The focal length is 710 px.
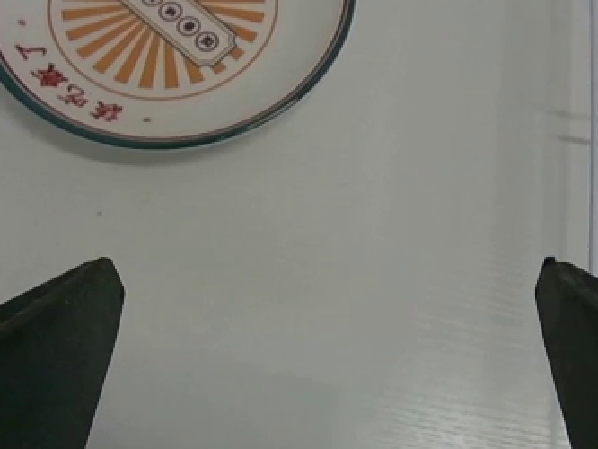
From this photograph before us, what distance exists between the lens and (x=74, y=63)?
1.258 feet

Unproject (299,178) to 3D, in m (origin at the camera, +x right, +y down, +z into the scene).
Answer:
(0.000, -0.024, 0.367)

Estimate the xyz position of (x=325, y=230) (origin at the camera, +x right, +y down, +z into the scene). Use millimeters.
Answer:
(14, 3, 358)

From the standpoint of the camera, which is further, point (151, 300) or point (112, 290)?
point (151, 300)

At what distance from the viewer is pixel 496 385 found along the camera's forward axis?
1.086 ft

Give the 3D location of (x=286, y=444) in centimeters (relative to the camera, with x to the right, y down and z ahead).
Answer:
(-0.5, 9.9, 32.2)

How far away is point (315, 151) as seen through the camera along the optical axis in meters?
0.373

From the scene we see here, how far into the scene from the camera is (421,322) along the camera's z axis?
0.341 m

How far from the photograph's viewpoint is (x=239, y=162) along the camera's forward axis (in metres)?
0.370

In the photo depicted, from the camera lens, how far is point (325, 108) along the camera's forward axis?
0.382m

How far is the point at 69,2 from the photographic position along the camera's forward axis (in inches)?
15.67

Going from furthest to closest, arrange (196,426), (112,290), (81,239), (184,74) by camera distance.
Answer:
1. (184,74)
2. (81,239)
3. (196,426)
4. (112,290)

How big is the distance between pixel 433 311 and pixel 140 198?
0.516 feet

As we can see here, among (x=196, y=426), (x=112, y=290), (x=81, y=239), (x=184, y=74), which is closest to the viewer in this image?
(x=112, y=290)

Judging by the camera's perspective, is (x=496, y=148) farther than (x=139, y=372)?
Yes

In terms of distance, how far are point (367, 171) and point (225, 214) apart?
0.252ft

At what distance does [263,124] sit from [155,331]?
120mm

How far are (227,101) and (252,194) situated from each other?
54 mm

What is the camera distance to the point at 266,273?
0.350 meters

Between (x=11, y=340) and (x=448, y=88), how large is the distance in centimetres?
31.9

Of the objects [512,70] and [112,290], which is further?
[512,70]

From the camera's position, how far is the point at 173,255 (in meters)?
0.353

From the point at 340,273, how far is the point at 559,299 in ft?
0.714
